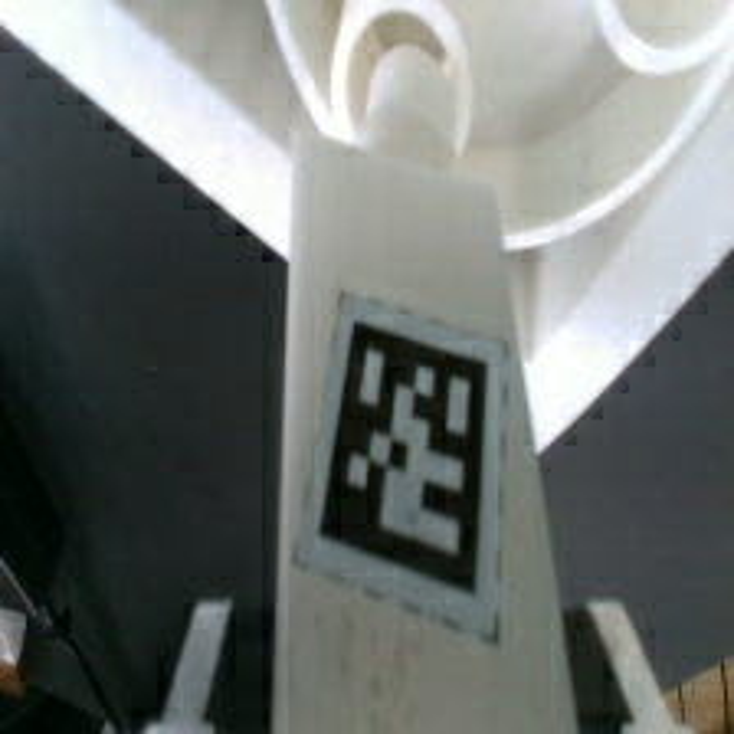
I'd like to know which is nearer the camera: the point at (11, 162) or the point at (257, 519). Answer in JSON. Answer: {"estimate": "point at (11, 162)"}
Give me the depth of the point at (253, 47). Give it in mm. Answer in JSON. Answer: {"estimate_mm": 137}
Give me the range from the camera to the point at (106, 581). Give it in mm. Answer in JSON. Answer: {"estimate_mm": 350}
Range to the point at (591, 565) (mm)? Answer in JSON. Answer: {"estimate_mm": 244}
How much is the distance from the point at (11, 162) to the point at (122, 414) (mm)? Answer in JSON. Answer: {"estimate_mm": 85}
